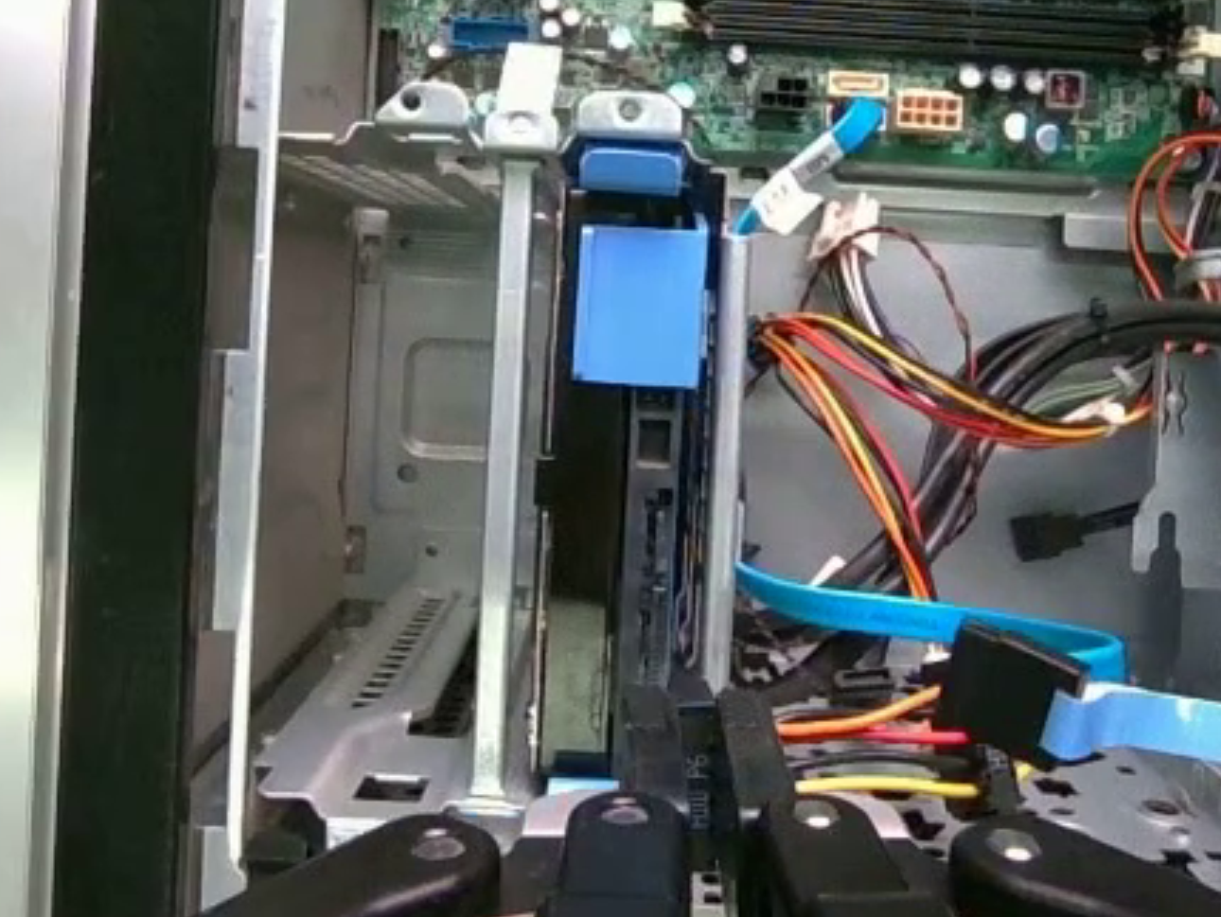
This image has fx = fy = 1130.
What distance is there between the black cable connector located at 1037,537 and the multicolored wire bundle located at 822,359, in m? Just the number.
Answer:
0.087
